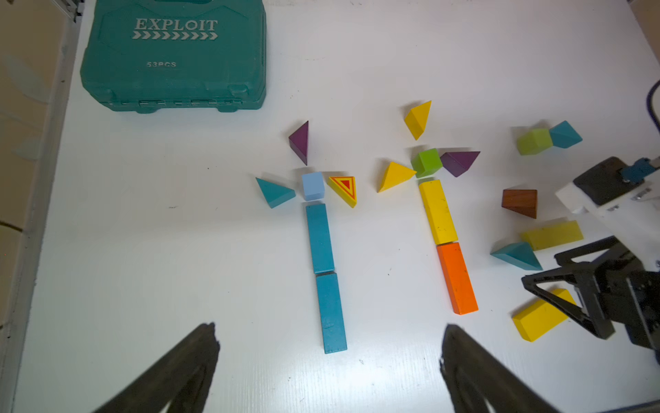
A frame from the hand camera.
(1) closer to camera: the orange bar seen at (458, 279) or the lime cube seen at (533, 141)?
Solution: the orange bar
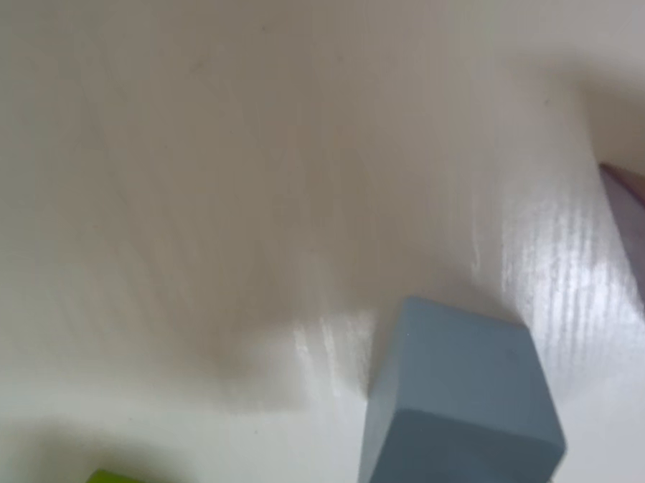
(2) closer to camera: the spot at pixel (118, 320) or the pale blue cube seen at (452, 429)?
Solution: the pale blue cube seen at (452, 429)
